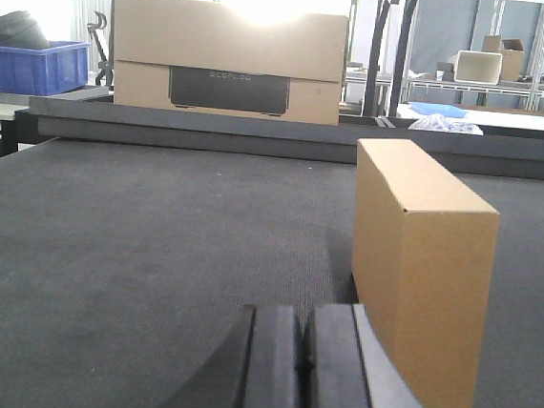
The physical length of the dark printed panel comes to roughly 0.25 m.
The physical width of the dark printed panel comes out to 0.07 m.
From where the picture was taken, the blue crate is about 1.56 m away.
